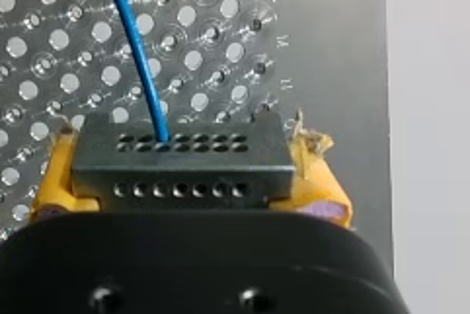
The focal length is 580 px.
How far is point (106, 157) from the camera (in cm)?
13.1
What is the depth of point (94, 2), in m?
0.267
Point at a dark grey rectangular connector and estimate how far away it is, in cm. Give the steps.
Position in the image: (223, 168)
Edges: (72, 163), (291, 160)
Apparent size = sqrt((291 - 72)**2 + (163 - 160)**2) = 219 px
Physical size ~ 4.8 cm
Depth = focal length * physical size / apparent size = 580 * 4.8 / 219 = 12.7 cm
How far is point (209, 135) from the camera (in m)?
0.136
